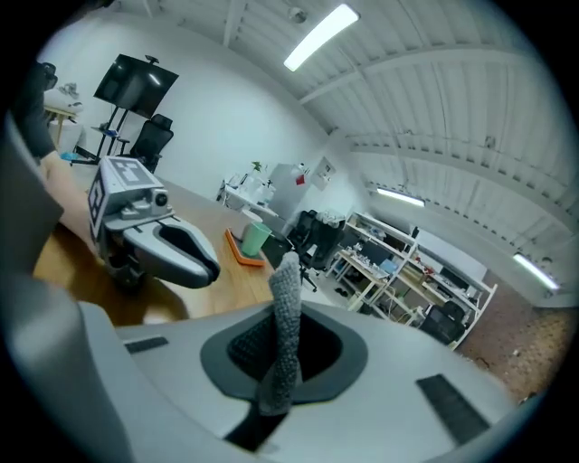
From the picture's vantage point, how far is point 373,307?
2465 millimetres

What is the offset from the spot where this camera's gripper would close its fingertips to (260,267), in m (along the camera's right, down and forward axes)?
(-0.085, 0.067, 0.316)

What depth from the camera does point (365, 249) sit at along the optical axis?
2912mm

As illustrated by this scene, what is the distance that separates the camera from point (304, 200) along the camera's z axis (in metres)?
3.035

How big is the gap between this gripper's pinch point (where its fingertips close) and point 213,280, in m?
0.078

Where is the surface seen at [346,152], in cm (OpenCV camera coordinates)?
(145.2, -197.7, 304.5)

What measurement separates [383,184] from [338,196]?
1.526 metres

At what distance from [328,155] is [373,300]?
137.66 inches

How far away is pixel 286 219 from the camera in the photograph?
8.308ft

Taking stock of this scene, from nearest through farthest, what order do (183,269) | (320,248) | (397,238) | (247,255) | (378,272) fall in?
(183,269) < (247,255) < (320,248) < (378,272) < (397,238)

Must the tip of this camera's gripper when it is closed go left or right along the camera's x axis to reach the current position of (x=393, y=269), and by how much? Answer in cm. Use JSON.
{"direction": "right", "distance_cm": 200.6}

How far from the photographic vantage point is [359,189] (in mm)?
3753

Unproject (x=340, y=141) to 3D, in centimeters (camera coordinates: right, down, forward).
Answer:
(125.4, -215.1, 285.3)

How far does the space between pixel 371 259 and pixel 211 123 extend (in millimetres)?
3991

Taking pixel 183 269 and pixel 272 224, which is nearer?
pixel 183 269

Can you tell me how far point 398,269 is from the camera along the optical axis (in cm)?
250.9

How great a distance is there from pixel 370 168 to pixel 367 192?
3.137ft

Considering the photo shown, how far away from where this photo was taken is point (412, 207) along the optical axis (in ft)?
10.344

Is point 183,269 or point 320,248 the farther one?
point 320,248

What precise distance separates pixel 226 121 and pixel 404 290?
4.885 m

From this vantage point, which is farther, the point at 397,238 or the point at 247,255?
the point at 397,238

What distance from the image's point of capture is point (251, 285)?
32.3cm

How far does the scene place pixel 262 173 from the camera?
2402 mm

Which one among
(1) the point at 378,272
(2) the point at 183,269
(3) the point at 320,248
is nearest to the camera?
(2) the point at 183,269

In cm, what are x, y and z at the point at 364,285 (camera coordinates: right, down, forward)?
(190.5, 140.8, 305.7)

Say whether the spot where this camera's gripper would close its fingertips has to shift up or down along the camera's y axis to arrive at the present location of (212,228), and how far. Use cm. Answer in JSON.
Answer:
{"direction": "up", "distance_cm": 5.9}

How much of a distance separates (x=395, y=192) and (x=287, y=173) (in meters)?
2.751
